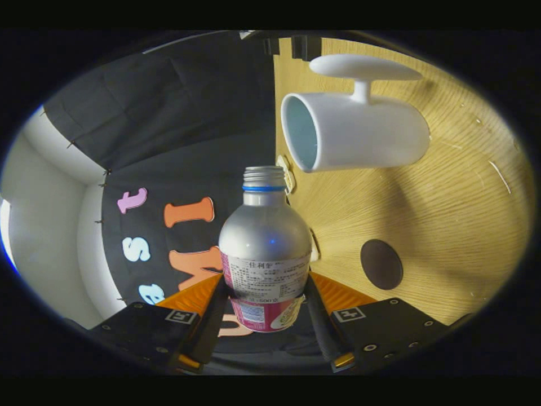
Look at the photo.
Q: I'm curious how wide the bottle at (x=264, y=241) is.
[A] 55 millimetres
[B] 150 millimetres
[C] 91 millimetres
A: [A] 55 millimetres
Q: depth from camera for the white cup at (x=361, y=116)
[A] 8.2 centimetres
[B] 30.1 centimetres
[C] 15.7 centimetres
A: [A] 8.2 centimetres
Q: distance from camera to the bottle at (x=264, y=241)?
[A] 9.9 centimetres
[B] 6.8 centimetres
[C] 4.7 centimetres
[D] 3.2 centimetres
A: [A] 9.9 centimetres
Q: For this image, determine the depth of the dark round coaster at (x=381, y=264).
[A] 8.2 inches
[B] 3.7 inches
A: [A] 8.2 inches
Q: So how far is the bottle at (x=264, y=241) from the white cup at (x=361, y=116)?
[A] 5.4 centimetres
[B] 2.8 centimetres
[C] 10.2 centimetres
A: [C] 10.2 centimetres
